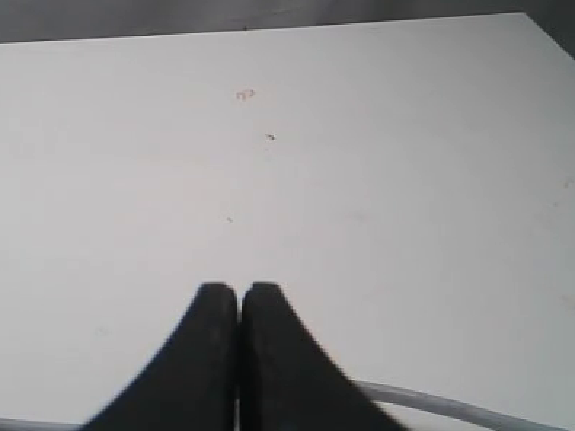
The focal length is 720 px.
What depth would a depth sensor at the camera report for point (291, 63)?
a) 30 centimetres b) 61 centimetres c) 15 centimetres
b)
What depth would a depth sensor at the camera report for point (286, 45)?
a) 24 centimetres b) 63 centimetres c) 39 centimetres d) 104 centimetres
b)
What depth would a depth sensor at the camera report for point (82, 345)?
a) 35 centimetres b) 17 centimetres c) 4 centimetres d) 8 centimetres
a)
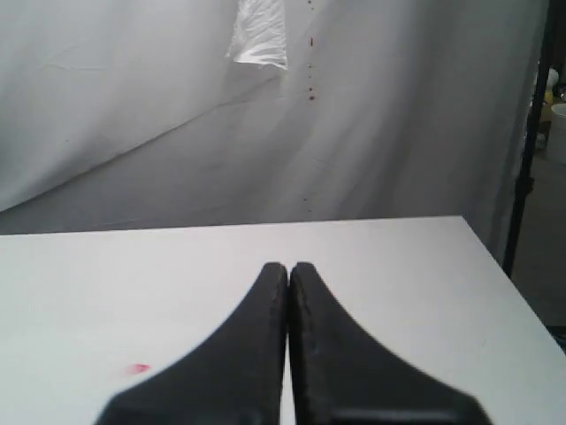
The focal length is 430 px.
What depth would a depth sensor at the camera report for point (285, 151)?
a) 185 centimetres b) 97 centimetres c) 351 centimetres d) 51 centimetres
b)
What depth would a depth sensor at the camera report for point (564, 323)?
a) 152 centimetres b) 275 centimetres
a)
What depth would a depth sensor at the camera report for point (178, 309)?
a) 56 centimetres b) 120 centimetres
a)
